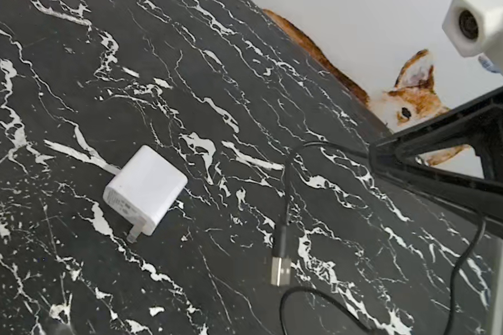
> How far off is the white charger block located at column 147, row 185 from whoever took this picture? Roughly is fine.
Roughly 306 mm.
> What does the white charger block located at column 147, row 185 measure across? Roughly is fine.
Roughly 48 mm.
